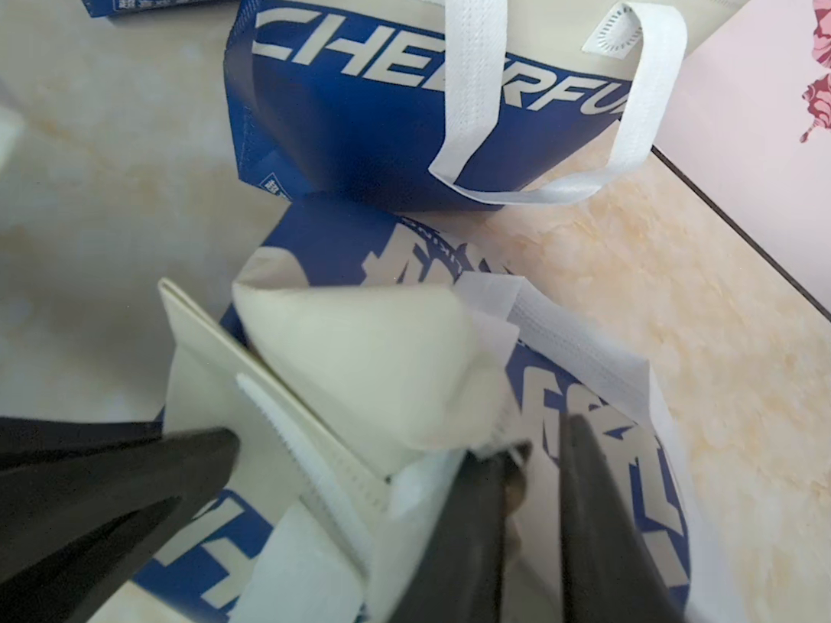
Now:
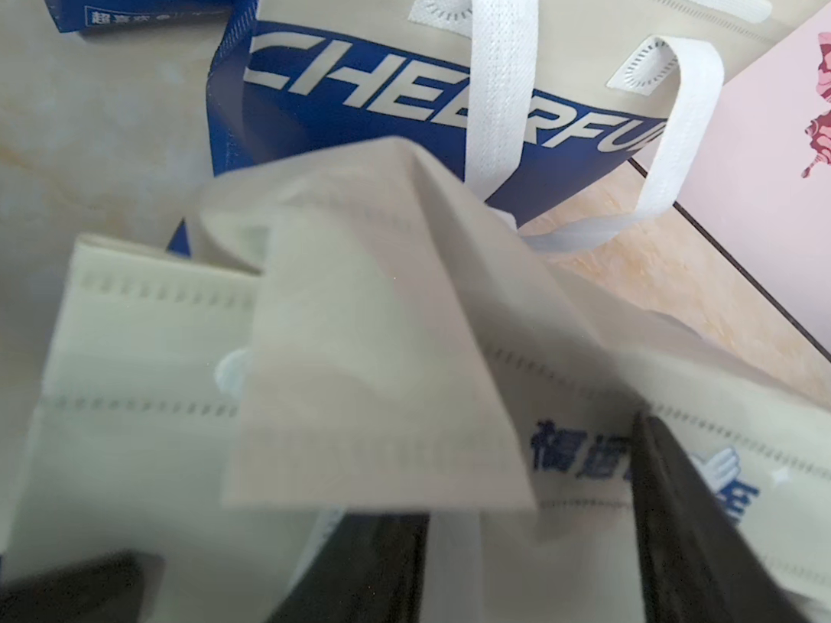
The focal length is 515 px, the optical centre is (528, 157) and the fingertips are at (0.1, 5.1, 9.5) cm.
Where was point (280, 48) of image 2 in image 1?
[283, 22]
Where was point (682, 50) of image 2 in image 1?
[645, 14]
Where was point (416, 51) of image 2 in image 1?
[403, 22]
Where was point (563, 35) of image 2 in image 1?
[537, 4]
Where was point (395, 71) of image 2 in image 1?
[386, 41]
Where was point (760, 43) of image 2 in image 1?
[724, 6]
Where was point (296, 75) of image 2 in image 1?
[297, 46]
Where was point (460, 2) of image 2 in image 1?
out of view
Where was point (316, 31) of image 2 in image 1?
[313, 6]
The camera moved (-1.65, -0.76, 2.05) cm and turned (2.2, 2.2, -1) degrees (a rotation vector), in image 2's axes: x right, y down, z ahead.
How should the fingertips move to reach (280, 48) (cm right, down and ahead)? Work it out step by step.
In image 1: (283, 22)
Lens distortion: small
Corrected for the turn = (283, 22) rotated by (-2.2, -2.2, 1) degrees = (263, 36)
Parallax in x = 263 - 280 = -17 px
Pixels from centre = 263 - 528 = -265 px
Depth = (focal length × move right - pixels from centre × move ahead) / parallax = (515 × (-1.65) - (-265) × 2.05) / (-17) = (-849.75 - (-543.25)) / (-17) = -306.5 / (-17) = 18.0 cm
Right of the camera ≈ -8.7 cm
Down from the camera ≈ -3.5 cm
From the fingertips = (right, down, depth) - fingertips = (-8.7, -3.5, 18.0) - (0.1, 5.1, 9.5) = (-8.8, -8.6, 8.5) cm
Between the fingers? no
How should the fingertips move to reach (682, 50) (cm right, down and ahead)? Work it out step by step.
In image 1: (645, 14)
Lens distortion: small
Corrected for the turn = (645, 14) rotated by (-2.2, -2.2, 1) degrees = (626, 38)
Parallax in x = 626 - 682 = -56 px
Pixels from centre = 626 - 528 = 98 px
Depth = (focal length × move right - pixels from centre × move ahead) / parallax = (515 × (-1.65) - 98 × 2.05) / (-56) = (-849.75 - 200.9) / (-56) = -1050.65 / (-56) = 18.8 cm
Right of the camera ≈ 5.6 cm
Down from the camera ≈ -3.6 cm
From the fingertips = (right, down, depth) - fingertips = (5.6, -3.6, 18.8) - (0.1, 5.1, 9.5) = (5.5, -8.7, 9.3) cm
Between the fingers? no
